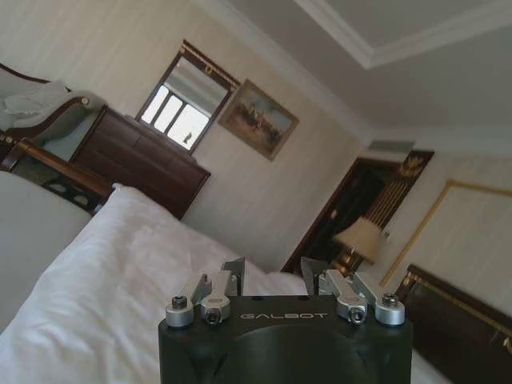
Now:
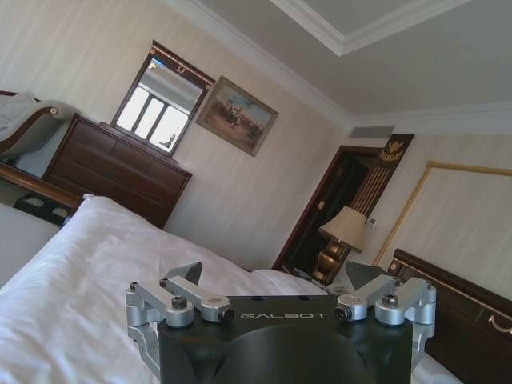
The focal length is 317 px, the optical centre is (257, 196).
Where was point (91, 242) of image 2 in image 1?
[129, 229]
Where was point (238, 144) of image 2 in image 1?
[256, 147]
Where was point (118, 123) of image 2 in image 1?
[143, 118]
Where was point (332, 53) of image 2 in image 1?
[359, 65]
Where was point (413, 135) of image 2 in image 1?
[433, 152]
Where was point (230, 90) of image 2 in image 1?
[253, 93]
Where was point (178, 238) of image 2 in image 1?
[202, 234]
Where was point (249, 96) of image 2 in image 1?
[272, 101]
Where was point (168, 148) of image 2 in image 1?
[187, 146]
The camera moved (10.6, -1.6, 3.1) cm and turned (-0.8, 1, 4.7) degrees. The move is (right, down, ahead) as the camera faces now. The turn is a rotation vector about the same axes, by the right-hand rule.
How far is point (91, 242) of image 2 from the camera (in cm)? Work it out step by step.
Match in image 1: (129, 229)
Lens distortion: small
With the camera's turn undone = (129, 229) rotated by (0.8, -1, -4.7) degrees = (126, 235)
Parallax in x = 126 - 91 = 35 px
Pixels from centre = 126 - 257 = -131 px
Depth = (focal length · move right - pixels from centre · move ahead) / parallax = (317 · 10.6 - (-131) · 3.1) / 35 = (3360.2 - (-406.1)) / 35 = 3766.3 / 35 = 107.6 cm
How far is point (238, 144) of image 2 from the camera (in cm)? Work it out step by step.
Match in image 1: (256, 147)
Lens distortion: small
With the camera's turn undone = (256, 147) rotated by (0.8, -1, -4.7) degrees = (246, 143)
Parallax in x = 246 - 238 = 8 px, too small to triangulate
Depth by eye ≈ 372.6 cm
